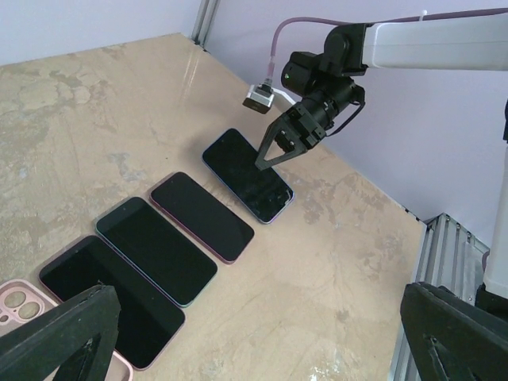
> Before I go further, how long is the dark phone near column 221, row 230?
That's around 145 mm.
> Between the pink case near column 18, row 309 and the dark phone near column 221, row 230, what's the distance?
Just about 231 mm.
